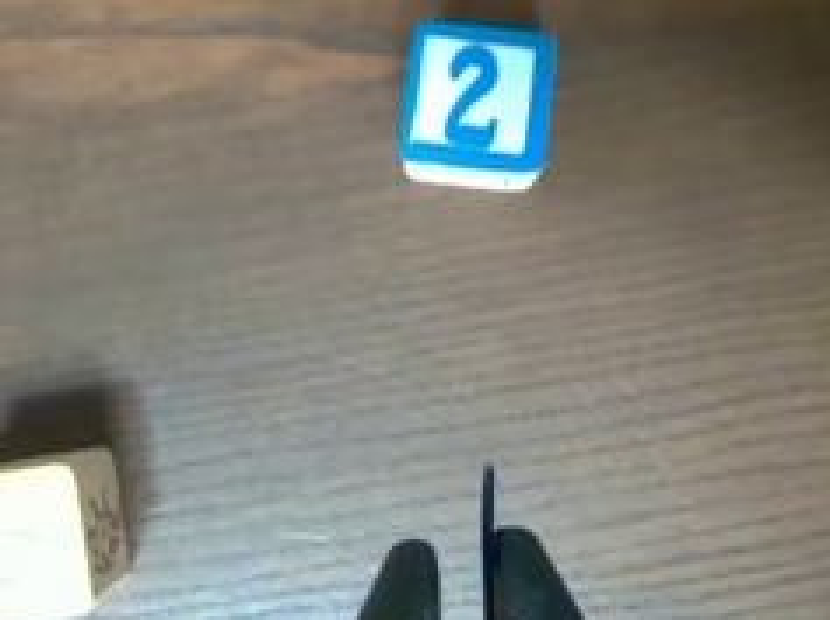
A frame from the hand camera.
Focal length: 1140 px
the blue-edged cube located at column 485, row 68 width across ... 2.9 centimeters.
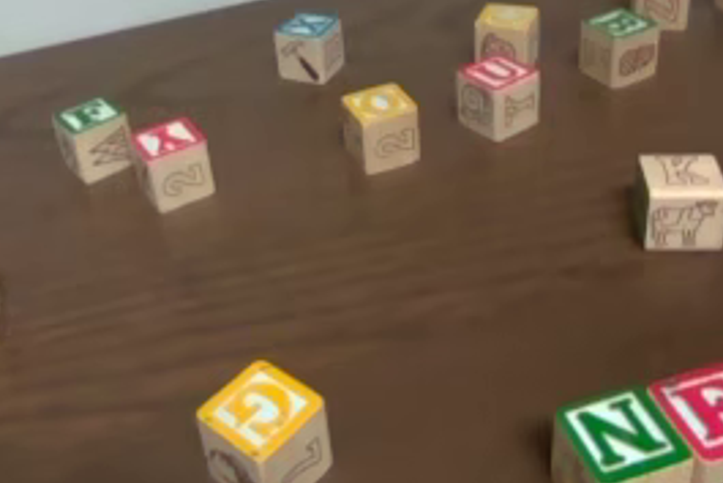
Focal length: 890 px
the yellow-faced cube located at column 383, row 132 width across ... 3.6 centimeters.
